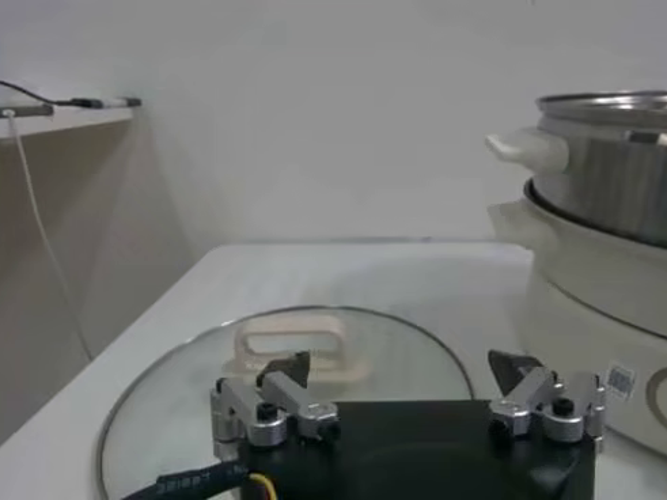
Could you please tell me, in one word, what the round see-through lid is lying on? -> Table
depth of the lid at pixel 387,356
Answer in cm. -> 40.4
How far off is the spot at 446,294 from whoever took this picture? Answer in cm. -> 51.1
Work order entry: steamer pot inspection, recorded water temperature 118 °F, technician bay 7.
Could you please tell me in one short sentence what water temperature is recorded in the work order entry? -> The recorded water temperature is 118 °F.
The spot at 227,213 is how far from the camera? Answer in cm. -> 71.1
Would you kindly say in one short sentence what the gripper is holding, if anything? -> The gripper does not appear to be holding anything.
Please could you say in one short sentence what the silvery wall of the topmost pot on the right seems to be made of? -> It seems to be made of metal, probably stainless steel.
